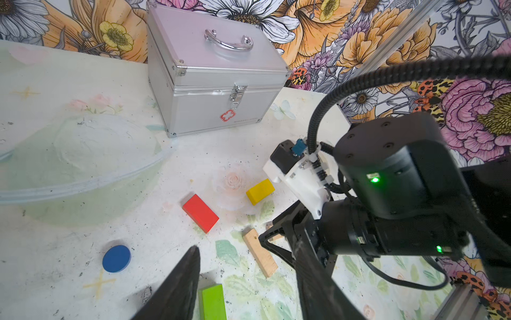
How far from the camera would you say the red block is? A rough figure will do. Answer: Looking through the camera, the red block is about 31 cm away.
Can u tell how long the red block is
A rough figure will do. Answer: In real life, the red block is about 6 cm long.
What's the range from the camera to the silver case? A rough figure will do. Answer: The silver case has a depth from the camera of 30 cm.
